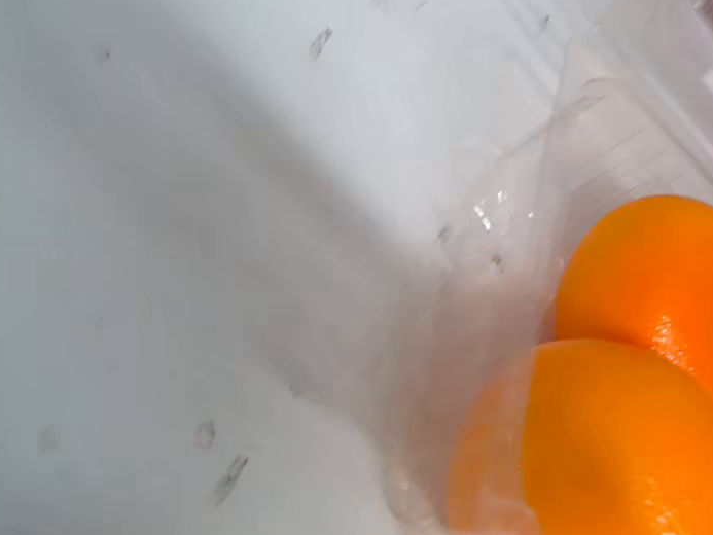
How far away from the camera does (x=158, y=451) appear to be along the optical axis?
0.16 metres

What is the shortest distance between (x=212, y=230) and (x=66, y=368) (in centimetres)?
4.3

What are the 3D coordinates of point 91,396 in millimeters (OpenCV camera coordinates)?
(-50, 25, 154)

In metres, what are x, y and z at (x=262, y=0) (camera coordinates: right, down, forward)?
(-0.023, -0.068, 0.205)

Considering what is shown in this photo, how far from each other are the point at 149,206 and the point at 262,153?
1.29 inches

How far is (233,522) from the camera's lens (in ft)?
0.53

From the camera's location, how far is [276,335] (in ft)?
0.59

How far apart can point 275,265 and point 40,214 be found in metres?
0.05

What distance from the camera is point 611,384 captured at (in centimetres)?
15.4

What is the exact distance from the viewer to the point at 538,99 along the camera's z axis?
10.51 inches

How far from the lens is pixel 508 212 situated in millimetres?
238

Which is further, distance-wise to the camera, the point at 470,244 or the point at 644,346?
the point at 470,244

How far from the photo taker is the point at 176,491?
15.7 cm

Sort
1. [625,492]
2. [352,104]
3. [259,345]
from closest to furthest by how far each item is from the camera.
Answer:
[625,492]
[259,345]
[352,104]

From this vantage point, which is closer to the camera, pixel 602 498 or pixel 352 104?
pixel 602 498

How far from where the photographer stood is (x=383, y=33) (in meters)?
0.23

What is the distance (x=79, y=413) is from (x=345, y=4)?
0.13m

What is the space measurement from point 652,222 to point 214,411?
0.13m

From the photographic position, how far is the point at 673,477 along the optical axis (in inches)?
5.68

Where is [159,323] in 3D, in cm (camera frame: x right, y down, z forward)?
(-4.0, 1.2, 16.6)

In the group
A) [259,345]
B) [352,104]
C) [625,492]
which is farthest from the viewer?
[352,104]

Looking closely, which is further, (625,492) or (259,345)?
(259,345)
